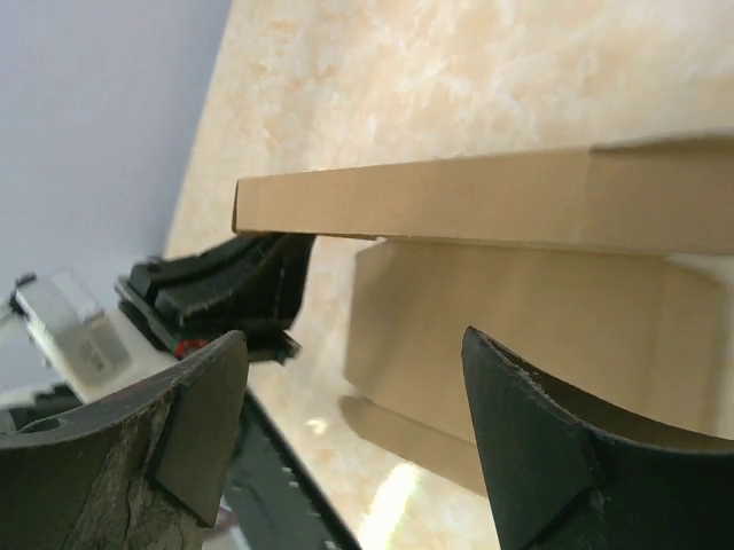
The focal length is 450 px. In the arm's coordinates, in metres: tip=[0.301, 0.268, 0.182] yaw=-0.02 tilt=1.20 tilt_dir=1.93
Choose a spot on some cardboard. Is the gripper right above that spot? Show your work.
Cardboard: at (648, 197)
Spot straight below the gripper: (546, 349)
Offset right in the image ≈ 0.081 m
Offset up in the image ≈ 0.039 m
Image right, in the arm's axes = (cos(yaw), sin(yaw)) = (cos(-0.02), sin(-0.02)) = (1.000, -0.020)
Image up, in the arm's axes = (-sin(yaw), cos(yaw)) = (0.020, 1.000)
Move = offset right × image right + offset up × image up = 0.081 × (1.000, -0.020) + 0.039 × (0.020, 1.000) = (0.082, 0.037) m
Goal = tip + move = (0.301, 0.268) + (0.082, 0.037) = (0.383, 0.305) m
Length of the move = √(0.082² + 0.037²) = 0.090 m
Lined up (within 0.02 m)? 0.090 ≥ 0.02, so no
